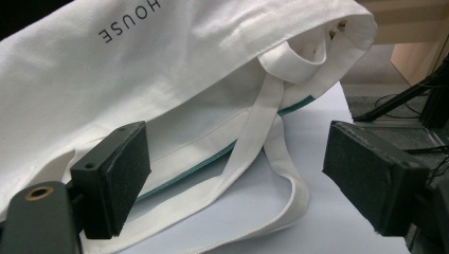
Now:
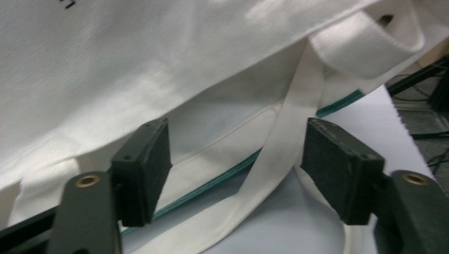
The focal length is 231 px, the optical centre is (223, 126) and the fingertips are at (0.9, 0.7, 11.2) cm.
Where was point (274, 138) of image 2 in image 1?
[246, 130]
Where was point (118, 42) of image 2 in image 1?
[136, 63]
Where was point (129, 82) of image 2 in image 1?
[143, 89]
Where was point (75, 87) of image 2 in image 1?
[107, 93]
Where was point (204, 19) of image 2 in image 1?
[194, 47]
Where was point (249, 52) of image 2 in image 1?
[222, 68]
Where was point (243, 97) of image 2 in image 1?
[225, 103]
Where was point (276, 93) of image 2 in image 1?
[251, 99]
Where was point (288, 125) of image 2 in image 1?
[256, 121]
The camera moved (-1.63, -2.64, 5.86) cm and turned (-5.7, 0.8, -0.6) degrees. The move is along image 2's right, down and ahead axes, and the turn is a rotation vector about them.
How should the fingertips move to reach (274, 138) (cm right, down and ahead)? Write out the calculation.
Match in image 1: (246, 130)
Lens distortion: small
With the camera's turn undone = (246, 130) rotated by (5.7, -0.8, 0.6) degrees = (243, 107)
Shift in x = 243 − 274 = -31 px
Pixels from centre = 243 − 223 = 20 px
Depth = (focal length × move right − pixels from centre × move ahead) ÷ shift = (231 × (-1.63) − 20 × 5.86) ÷ (-31) = (-376.53 − 117.2) ÷ (-31) = -493.73 ÷ (-31) = 15.9 cm
Right of the camera = (x − centre x) × depth ÷ focal length = (274 − 223) × 15.9 ÷ 231 = 3.5 cm
Down from the camera = (y − centre y) × depth ÷ focal length = (138 − 126) × 15.9 ÷ 231 = 0.8 cm
Offset = (right, down, depth) − fingertips = (3.5, 0.8, 15.9) − (0.9, 0.7, 11.2) = (2.6, 0.1, 4.7) cm
Between the fingers? no
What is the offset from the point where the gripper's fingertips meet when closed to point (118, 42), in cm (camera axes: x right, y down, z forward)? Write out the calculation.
Match in image 1: (136, 63)
Lens distortion: small, but there's too little parallax to triangulate reliably
Depth by eye ≈ 12.7 cm
Right of the camera ≈ -5.9 cm
Down from the camera ≈ -4.7 cm
Offset = (right, down, depth) − fingertips = (-5.9, -4.7, 12.7) − (0.9, 0.7, 11.2) = (-6.8, -5.4, 1.5) cm
Between the fingers? no
